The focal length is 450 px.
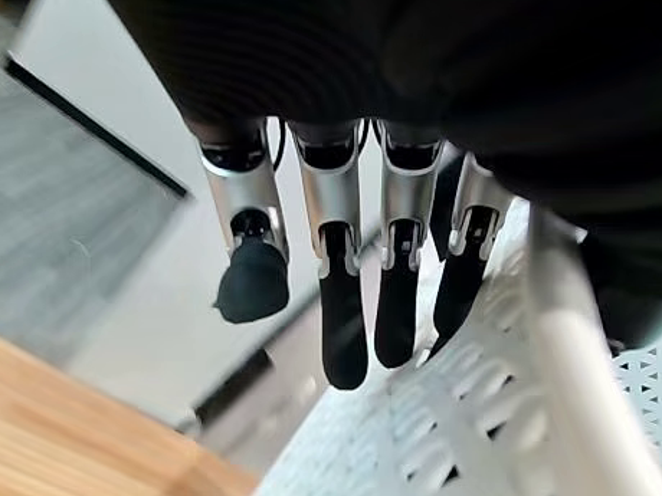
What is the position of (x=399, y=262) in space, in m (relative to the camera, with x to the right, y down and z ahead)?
(0.022, 0.005, 0.144)

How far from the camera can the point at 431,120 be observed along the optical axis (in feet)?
0.249

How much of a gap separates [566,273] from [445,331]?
0.250ft

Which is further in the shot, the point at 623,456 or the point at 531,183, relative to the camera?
the point at 531,183

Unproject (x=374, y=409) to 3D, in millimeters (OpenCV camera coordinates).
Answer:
(14, 52, 138)

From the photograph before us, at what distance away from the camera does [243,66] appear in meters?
0.075

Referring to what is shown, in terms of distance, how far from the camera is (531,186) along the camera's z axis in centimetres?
6.7

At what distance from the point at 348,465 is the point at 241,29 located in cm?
10.2

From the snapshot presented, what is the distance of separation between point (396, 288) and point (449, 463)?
0.282 feet

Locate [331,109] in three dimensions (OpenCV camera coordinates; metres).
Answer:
(0.000, -0.023, 0.081)

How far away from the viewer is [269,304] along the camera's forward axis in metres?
0.117

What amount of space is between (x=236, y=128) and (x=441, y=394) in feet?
0.242

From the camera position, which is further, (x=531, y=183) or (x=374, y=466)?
(x=374, y=466)

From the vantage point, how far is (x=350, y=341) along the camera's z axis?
0.146 m

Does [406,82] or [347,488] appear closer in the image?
[406,82]

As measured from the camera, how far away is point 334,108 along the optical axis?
0.266ft

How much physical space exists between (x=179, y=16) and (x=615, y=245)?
75 mm

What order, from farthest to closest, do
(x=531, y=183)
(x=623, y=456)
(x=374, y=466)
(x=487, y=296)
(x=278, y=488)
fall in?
(x=278, y=488) > (x=487, y=296) > (x=374, y=466) > (x=531, y=183) > (x=623, y=456)

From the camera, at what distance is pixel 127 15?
74 millimetres

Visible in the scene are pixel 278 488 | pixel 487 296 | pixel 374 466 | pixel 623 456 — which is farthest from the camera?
pixel 278 488

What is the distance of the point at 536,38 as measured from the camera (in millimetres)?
55

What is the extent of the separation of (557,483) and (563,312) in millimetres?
33

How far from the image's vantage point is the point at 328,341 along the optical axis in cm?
14.9
